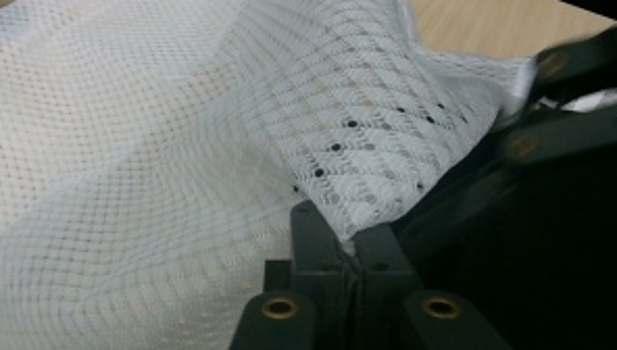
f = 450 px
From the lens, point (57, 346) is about 190 mm away.
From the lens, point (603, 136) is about 97 mm away.
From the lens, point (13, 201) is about 253 mm away.
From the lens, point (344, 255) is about 89 mm away.
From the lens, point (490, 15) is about 375 mm away.
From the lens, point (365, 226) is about 100 mm away.
